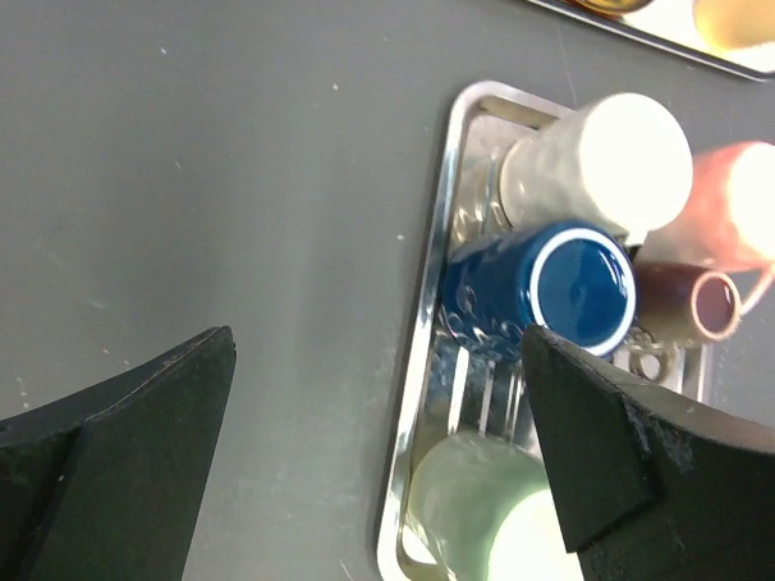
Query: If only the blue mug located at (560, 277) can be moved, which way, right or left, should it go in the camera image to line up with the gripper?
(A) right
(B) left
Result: (B)
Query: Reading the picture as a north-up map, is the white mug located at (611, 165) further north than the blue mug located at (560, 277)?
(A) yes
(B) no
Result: (A)
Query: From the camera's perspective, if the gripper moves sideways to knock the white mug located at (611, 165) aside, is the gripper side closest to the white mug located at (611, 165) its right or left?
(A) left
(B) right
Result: (B)
